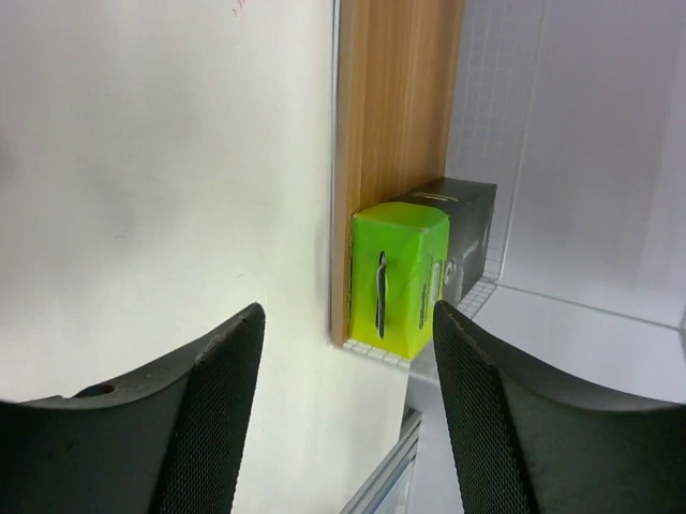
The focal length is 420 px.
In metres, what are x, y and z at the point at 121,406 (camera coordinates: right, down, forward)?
(-0.034, 0.022, 0.062)

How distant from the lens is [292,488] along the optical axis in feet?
1.09

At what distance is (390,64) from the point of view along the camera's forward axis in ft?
0.96

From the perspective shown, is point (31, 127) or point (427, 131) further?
point (427, 131)

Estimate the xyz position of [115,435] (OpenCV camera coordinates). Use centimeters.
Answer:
(-3.2, 2.4, 5.7)

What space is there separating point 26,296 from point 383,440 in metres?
0.43

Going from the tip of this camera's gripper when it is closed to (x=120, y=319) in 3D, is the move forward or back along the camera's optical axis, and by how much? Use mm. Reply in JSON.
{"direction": "forward", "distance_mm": 25}

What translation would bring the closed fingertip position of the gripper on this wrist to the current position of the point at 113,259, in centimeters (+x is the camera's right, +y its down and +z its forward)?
(-9.2, -1.8, 1.7)

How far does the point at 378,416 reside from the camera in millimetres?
461

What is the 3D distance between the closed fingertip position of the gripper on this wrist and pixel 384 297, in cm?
14.6

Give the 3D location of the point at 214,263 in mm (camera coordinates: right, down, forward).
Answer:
(-68, 3, 212)

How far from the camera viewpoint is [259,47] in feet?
0.68

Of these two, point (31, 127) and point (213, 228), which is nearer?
point (31, 127)

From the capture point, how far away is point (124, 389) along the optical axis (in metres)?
0.08

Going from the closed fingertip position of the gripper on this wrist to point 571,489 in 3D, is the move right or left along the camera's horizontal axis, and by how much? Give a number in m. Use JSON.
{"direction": "right", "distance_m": 0.034}

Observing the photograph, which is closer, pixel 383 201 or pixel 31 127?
pixel 31 127

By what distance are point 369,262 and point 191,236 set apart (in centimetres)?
13.2

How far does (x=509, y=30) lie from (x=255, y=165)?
30.5 cm

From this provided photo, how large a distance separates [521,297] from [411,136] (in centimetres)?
24.8

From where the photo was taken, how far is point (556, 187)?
1.341 feet

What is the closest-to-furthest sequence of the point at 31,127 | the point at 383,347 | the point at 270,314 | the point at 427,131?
the point at 31,127
the point at 270,314
the point at 383,347
the point at 427,131

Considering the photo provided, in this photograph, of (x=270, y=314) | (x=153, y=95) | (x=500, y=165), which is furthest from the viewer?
(x=500, y=165)

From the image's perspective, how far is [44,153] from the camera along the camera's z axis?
138mm

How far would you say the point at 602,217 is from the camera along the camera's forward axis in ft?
1.34

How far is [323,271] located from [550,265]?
0.27 meters

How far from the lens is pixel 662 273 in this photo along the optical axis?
408mm

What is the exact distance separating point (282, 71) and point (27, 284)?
0.15 metres
